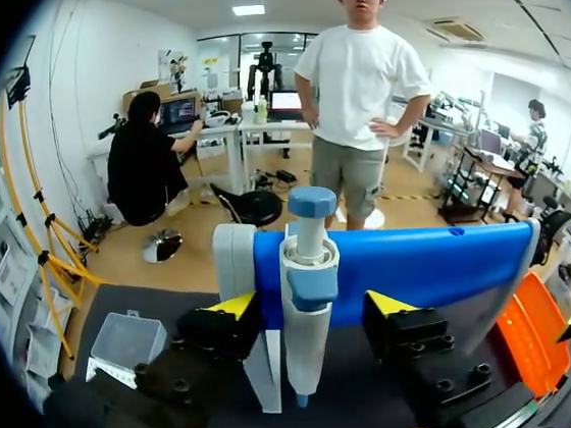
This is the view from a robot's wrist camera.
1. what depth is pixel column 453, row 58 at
9.4 ft
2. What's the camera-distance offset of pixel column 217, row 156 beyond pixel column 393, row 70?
7.5 ft
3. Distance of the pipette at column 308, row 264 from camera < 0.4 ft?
yes
